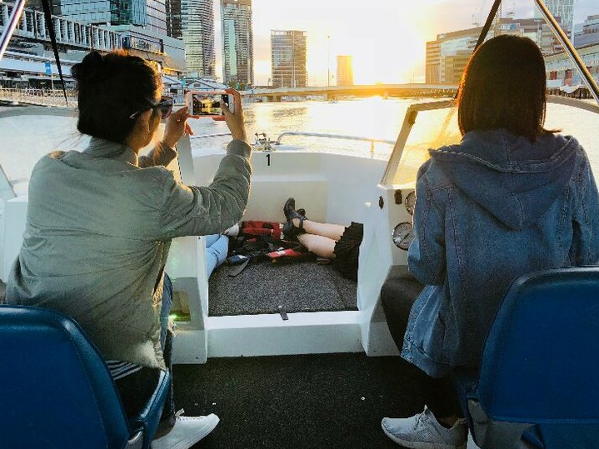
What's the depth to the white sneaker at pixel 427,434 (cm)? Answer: 218.1
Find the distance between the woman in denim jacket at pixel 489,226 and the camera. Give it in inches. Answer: 66.3
